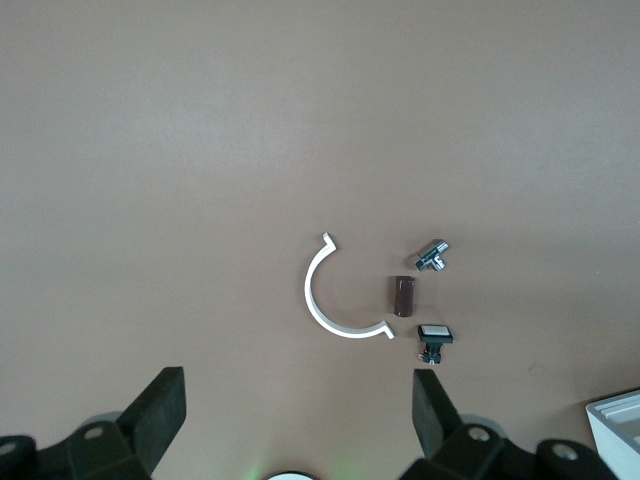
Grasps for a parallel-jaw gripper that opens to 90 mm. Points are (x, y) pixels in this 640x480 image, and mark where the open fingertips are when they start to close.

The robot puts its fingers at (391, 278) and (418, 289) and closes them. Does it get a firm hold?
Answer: Yes

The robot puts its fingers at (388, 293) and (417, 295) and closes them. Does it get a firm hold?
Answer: Yes

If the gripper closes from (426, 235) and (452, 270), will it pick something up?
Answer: Yes

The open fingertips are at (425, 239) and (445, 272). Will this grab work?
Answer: Yes

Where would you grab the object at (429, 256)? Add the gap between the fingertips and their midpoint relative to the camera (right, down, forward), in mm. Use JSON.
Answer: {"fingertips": [[422, 243], [442, 273]], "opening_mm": 59, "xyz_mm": [173, 23, 615]}

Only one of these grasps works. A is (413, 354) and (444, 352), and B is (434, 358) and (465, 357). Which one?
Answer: A

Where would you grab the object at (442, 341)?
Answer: [[410, 331], [455, 337]]

